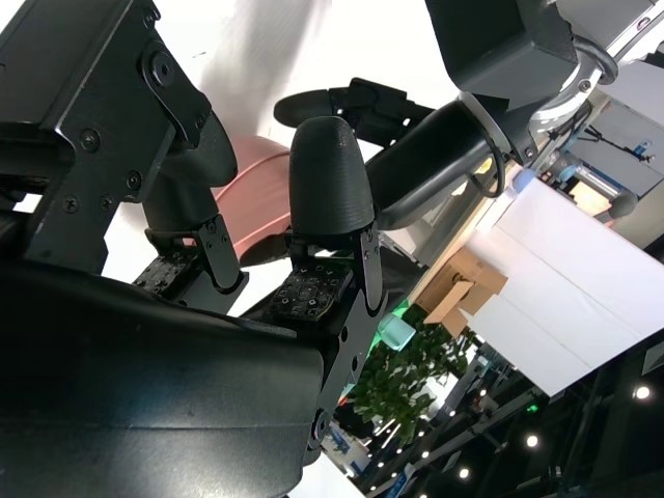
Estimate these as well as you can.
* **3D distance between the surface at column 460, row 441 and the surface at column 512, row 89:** 17.3 feet.
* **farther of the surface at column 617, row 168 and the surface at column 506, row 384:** The surface at column 506, row 384.
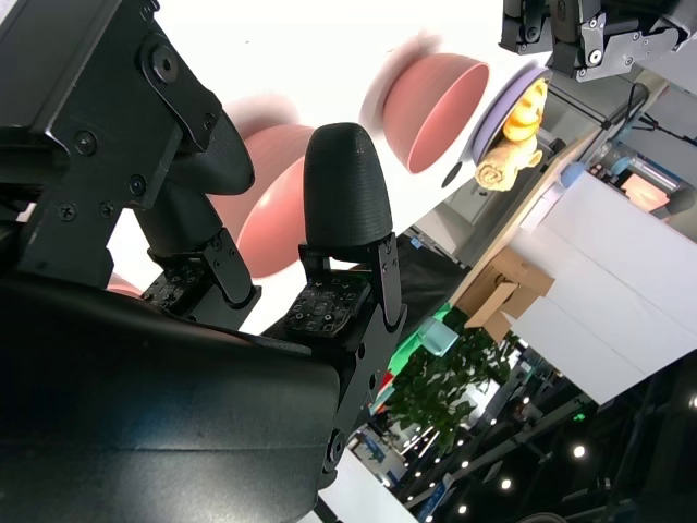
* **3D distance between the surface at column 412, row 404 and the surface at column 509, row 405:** 5.7 feet.
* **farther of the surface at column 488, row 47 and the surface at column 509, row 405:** The surface at column 509, row 405.
